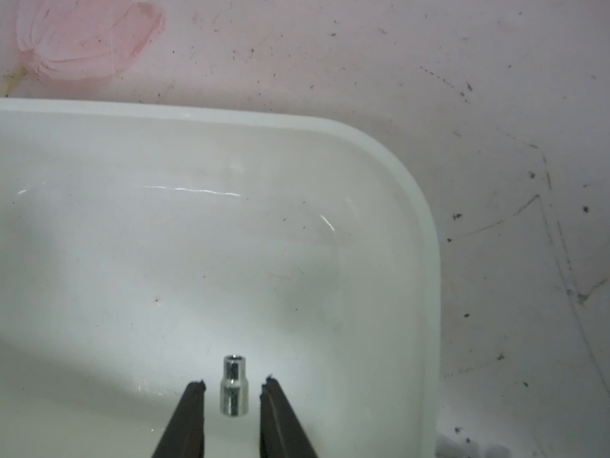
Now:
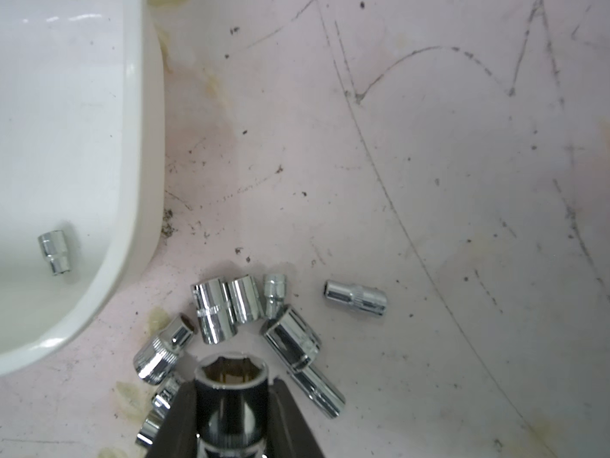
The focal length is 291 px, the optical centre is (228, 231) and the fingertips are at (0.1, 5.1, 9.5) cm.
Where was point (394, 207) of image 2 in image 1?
out of view
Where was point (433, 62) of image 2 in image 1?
out of view
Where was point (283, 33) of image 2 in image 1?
[505, 225]
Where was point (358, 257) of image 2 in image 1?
[583, 456]
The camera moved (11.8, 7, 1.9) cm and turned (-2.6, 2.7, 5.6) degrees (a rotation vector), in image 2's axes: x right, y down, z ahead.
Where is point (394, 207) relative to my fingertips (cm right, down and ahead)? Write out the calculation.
Same point in image 1: out of view, so can't triangulate
Depth ~ 14.1 cm
Right of the camera = (x - centre x) * depth / focal length = (394 - 228) * 14.1 / 291 = 8.0 cm
Down from the camera = (y - centre y) * depth / focal length = (207 - 231) * 14.1 / 291 = -1.2 cm
Offset = (right, down, depth) - fingertips = (8.0, -1.2, 14.1) - (0.1, 5.1, 9.5) = (7.9, -6.3, 4.6) cm
Between the fingers? no
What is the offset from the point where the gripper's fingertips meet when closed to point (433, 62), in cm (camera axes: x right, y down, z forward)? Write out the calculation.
Same point in image 1: out of view, so can't triangulate
Depth ~ 14.4 cm
Right of the camera ~ 10.2 cm
Down from the camera ~ -7.8 cm
Offset = (right, down, depth) - fingertips = (10.2, -7.8, 14.4) - (0.1, 5.1, 9.5) = (10.1, -12.9, 4.9) cm
Between the fingers? no
